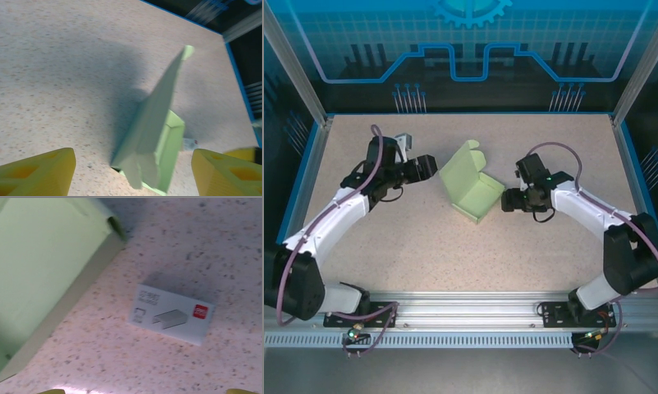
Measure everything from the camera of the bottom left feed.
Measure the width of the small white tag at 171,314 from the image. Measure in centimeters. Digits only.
2.8
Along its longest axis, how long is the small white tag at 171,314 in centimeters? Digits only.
5.3
